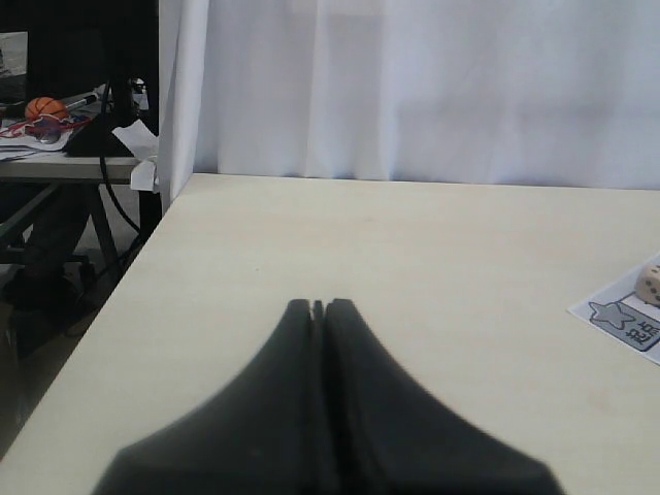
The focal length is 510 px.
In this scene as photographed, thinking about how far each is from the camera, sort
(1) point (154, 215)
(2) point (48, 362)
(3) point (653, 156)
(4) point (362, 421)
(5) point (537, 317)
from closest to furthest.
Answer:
(4) point (362, 421), (5) point (537, 317), (3) point (653, 156), (1) point (154, 215), (2) point (48, 362)

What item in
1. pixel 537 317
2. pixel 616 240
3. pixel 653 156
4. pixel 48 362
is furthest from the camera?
pixel 48 362

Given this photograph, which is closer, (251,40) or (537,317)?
(537,317)

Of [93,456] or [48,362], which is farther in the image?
[48,362]

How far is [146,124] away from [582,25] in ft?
2.069

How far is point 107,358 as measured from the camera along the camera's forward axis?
0.407 m

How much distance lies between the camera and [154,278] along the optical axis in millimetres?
501

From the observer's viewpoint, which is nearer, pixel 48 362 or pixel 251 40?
pixel 251 40

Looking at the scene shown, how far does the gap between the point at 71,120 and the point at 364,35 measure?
24.50 inches

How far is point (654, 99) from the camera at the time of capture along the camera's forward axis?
2.062 ft

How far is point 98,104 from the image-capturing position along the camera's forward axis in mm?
1003

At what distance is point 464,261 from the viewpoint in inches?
20.67

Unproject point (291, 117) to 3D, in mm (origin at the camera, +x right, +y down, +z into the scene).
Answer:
(-49, -143, 675)

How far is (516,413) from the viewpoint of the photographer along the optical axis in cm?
35.2

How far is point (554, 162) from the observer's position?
2.237 feet

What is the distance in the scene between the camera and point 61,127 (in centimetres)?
92.7

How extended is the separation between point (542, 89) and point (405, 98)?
0.167 metres

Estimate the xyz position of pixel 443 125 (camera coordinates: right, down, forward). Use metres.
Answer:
(0.152, -0.130, 0.667)

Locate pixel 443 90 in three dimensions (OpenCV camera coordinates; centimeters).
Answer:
(14.7, -17.0, 64.4)

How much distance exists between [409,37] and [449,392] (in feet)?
1.393

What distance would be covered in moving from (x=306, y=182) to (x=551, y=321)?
372 mm

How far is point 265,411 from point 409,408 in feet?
0.068

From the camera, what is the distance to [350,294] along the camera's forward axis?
484mm
